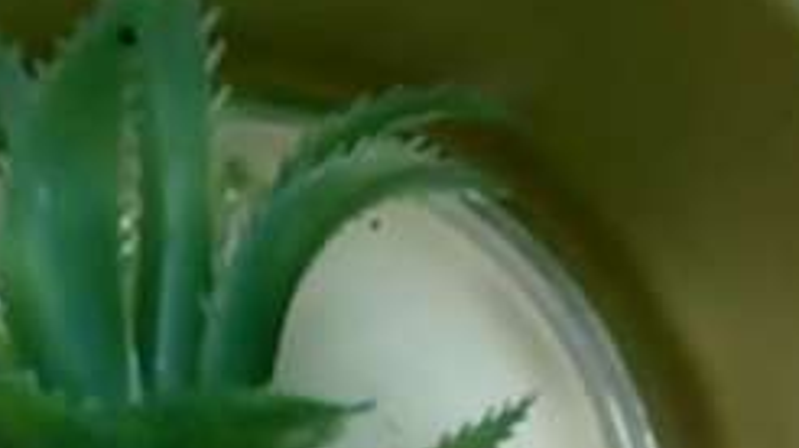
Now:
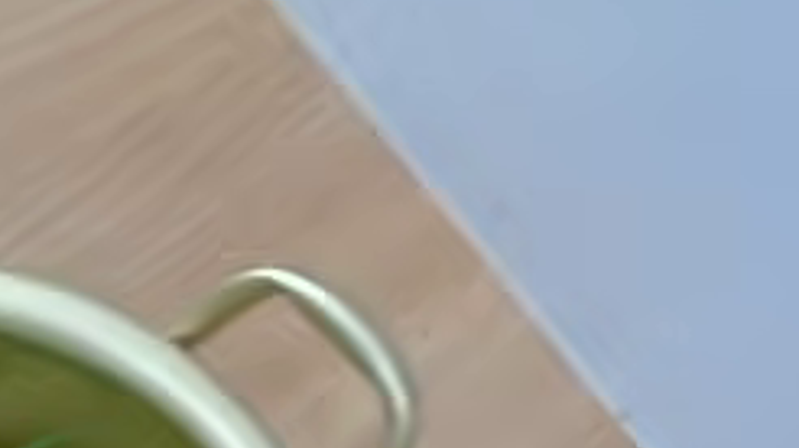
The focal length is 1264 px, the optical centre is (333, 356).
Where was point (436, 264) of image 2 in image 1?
out of view
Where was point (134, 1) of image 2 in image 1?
out of view
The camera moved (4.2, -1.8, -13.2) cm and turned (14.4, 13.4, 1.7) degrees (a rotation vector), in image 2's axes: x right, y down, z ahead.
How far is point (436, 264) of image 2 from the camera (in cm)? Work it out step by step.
Same point in image 1: out of view, so can't triangulate
Estimated depth ≈ 36.7 cm
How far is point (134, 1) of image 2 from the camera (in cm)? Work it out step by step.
Same point in image 1: out of view, so can't triangulate
Estimated depth ≈ 36.9 cm
